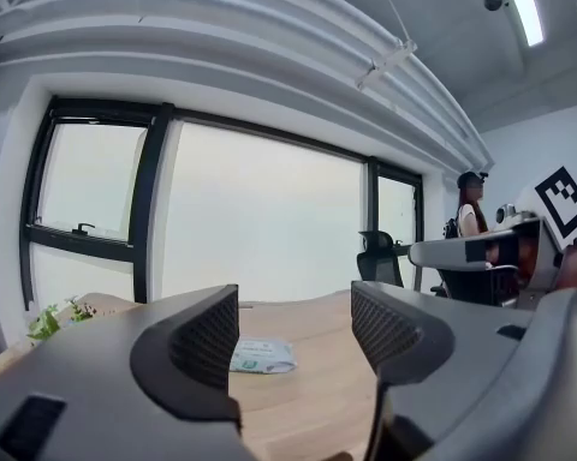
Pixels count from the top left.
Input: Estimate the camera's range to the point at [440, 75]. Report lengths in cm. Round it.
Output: 155 centimeters
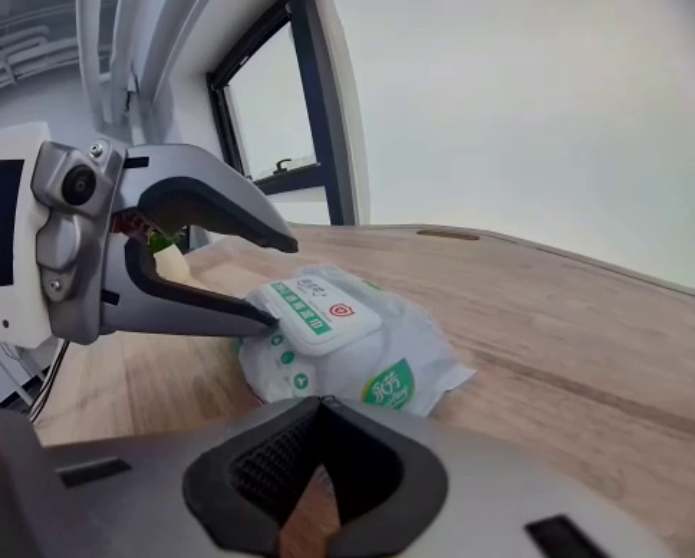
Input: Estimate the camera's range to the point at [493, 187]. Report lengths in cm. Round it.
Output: 61 centimeters
